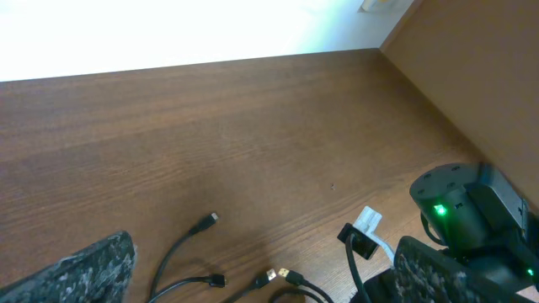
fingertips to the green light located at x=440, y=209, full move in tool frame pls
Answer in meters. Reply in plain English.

Go 0.150 meters right, 0.077 meters down and 0.120 meters forward.

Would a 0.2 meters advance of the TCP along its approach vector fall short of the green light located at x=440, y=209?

No.

